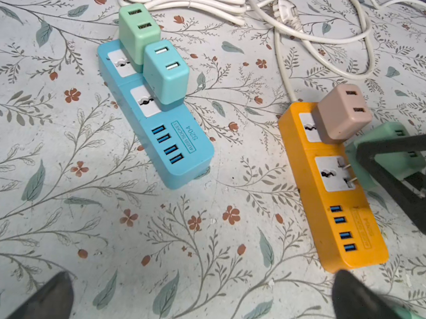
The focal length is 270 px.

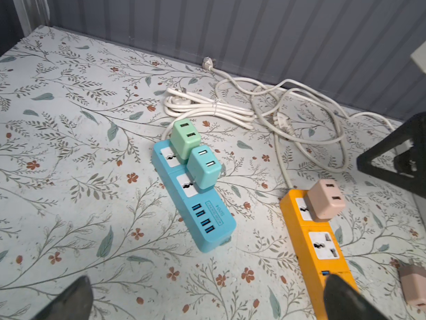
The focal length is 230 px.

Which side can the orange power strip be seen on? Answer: right
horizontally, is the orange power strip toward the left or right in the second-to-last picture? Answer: right
